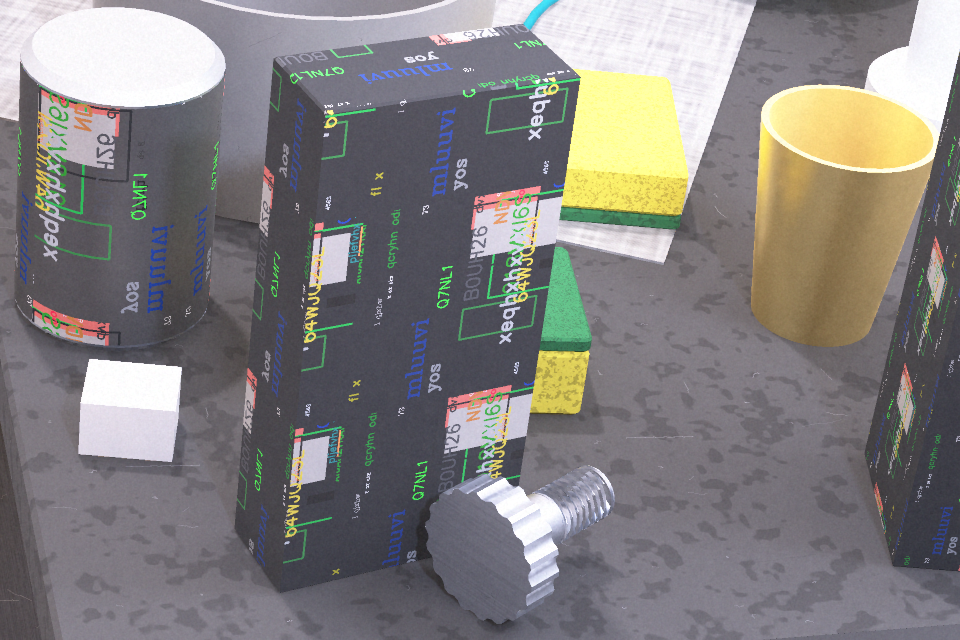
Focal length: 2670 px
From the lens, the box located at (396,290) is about 841 millimetres away.
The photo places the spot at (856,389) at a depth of 1036 millimetres.
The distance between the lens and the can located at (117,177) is 954 millimetres.
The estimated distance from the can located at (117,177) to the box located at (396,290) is 158 millimetres.
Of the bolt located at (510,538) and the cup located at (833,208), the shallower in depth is the bolt.
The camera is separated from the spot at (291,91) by 810 millimetres.
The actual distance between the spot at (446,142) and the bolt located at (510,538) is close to 135 millimetres.
